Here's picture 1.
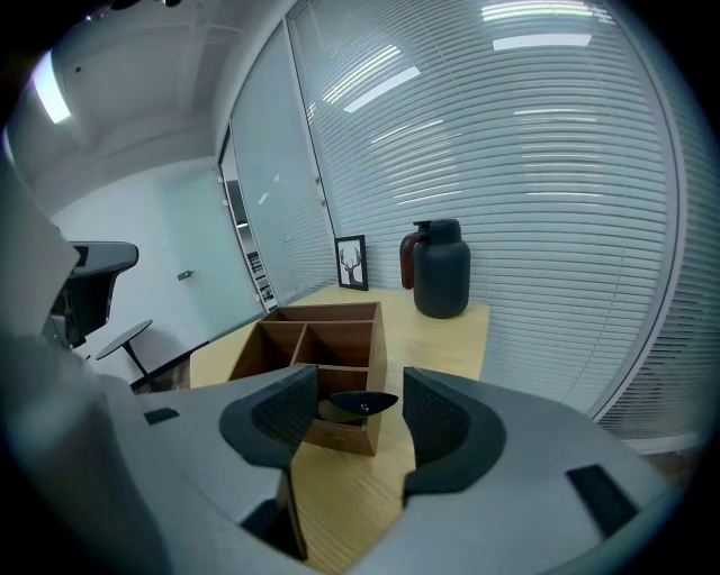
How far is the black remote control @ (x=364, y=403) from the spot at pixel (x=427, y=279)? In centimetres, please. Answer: 30.9 cm.
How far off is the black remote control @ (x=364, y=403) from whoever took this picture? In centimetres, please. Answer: 9.3 cm.
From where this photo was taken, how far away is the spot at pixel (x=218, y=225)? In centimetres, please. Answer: 179.2 cm.
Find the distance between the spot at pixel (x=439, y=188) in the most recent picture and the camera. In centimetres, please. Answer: 37.6 cm.
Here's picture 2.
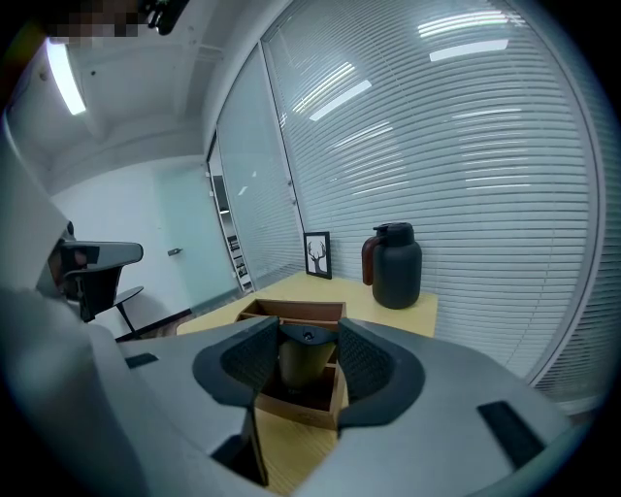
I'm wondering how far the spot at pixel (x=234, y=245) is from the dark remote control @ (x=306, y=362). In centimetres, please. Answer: 288.1 cm.
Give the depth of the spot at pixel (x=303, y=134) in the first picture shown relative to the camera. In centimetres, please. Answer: 56.2 cm.
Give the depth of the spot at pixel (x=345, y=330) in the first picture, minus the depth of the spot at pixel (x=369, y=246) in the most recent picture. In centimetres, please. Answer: -11.3 cm.
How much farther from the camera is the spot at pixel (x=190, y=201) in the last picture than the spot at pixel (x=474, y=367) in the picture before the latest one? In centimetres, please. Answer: 165.3 cm.
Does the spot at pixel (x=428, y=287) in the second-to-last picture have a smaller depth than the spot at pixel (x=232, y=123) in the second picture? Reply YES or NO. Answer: YES.
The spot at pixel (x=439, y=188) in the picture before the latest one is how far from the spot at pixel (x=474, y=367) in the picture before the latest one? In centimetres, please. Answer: 40.8 cm.
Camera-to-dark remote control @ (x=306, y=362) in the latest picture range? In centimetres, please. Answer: 9.1 cm.
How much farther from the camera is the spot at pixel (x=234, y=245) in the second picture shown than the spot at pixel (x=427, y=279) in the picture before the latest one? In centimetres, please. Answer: 223.2 cm.
